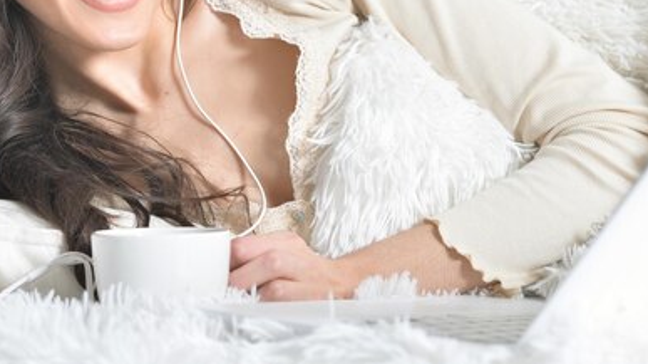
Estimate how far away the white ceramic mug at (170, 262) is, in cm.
153.6
